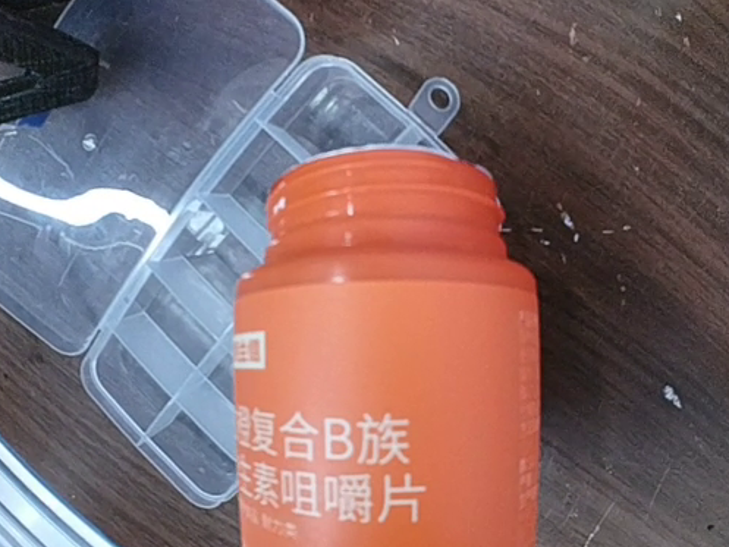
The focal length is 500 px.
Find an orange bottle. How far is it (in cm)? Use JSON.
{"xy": [389, 346], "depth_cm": 6.1}
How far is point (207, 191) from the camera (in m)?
0.140
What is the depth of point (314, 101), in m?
0.129
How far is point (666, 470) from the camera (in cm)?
13.5
